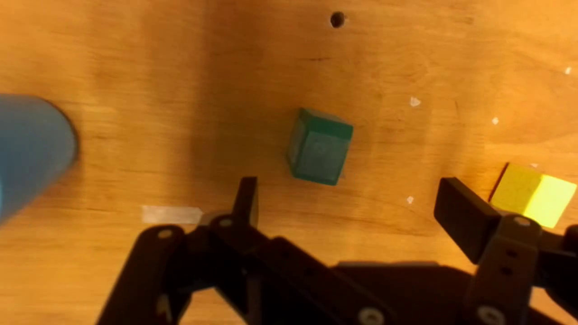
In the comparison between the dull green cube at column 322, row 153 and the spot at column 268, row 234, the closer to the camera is the dull green cube at column 322, row 153.
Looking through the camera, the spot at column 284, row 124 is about 0.221m away.
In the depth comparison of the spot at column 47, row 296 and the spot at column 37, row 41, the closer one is the spot at column 37, row 41.
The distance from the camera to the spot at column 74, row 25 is 0.195m.
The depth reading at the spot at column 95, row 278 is 0.237m.
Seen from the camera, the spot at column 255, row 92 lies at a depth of 0.214m.
